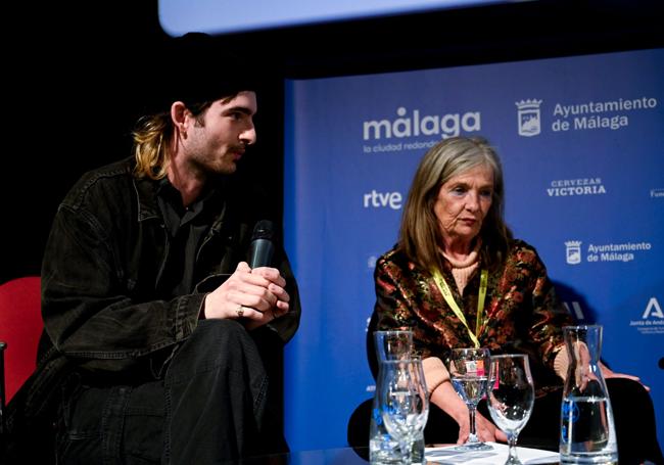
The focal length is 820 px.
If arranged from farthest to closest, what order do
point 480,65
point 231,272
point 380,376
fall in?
point 480,65 > point 231,272 > point 380,376

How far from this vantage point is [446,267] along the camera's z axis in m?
2.80

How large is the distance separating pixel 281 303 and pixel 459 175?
101 centimetres

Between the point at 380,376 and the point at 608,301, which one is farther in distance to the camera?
the point at 608,301

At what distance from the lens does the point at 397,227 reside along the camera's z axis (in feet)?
11.1

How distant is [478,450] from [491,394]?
0.29 metres

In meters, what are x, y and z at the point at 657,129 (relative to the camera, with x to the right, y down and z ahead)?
(1.25, -0.40, 3.16)

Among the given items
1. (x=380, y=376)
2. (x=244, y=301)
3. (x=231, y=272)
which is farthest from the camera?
(x=231, y=272)

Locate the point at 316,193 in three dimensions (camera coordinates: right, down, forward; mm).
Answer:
(-67, -164, 3480)

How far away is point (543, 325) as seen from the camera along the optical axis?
2.71m

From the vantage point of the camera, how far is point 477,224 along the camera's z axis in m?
2.78

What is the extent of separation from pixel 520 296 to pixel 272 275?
1080mm

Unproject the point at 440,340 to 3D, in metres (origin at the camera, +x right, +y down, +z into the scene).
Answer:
(0.35, 0.35, 2.68)

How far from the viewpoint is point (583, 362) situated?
1.33 metres

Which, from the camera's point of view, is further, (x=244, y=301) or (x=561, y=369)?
(x=561, y=369)

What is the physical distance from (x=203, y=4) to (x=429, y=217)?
4.65 feet

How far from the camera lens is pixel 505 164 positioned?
331cm

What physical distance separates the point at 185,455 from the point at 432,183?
4.88 feet

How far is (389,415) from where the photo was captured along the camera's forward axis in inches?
50.8

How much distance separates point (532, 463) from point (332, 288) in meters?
2.02

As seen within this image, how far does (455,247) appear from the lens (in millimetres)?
2867

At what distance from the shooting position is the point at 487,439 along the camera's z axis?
2.21 m

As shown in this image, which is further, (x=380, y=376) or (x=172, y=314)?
(x=172, y=314)
